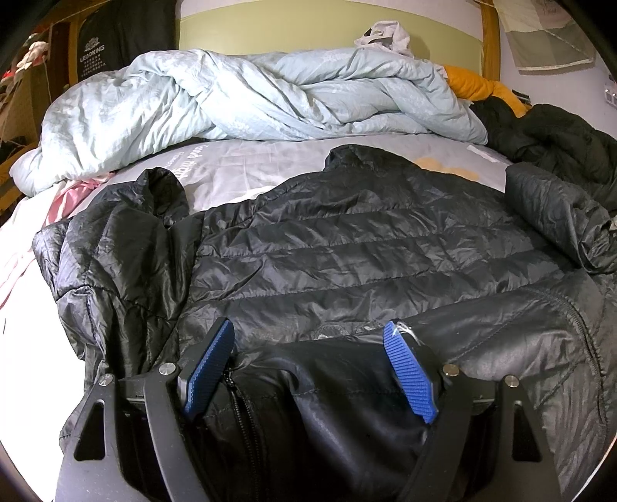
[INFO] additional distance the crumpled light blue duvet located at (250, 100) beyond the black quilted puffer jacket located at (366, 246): 10 inches
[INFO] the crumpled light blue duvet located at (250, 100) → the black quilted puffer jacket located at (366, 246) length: 18 inches
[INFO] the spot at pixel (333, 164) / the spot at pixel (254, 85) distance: 14 inches
